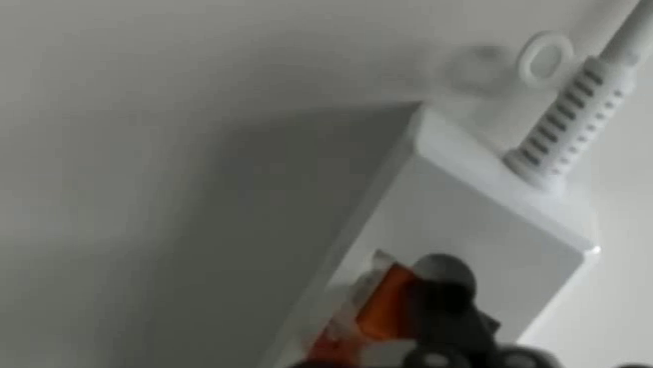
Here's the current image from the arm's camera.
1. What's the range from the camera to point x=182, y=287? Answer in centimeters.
Roughly 22.7 centimeters from the viewpoint.
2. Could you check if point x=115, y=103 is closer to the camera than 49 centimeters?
yep
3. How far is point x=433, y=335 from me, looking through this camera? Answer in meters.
The camera is 0.139 meters from point x=433, y=335.
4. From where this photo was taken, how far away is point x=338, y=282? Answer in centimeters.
Somewhere near 17.4 centimeters.
